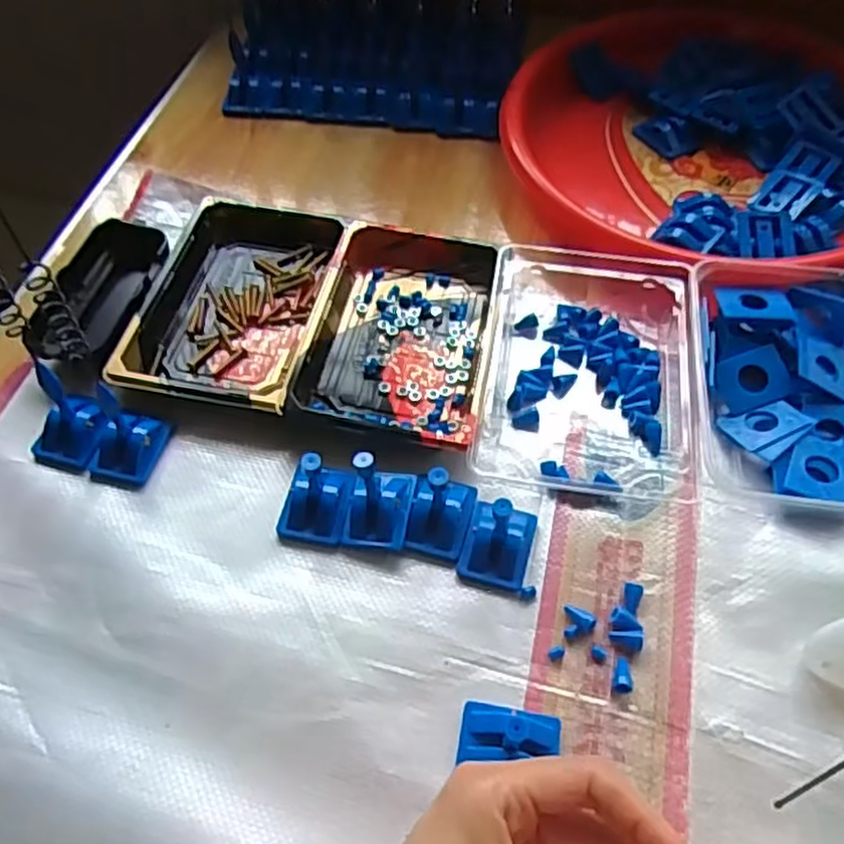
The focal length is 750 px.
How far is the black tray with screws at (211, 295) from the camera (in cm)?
47.9
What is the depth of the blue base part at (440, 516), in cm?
38.2
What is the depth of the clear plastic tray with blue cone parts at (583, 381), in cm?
44.2
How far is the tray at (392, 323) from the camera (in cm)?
46.3
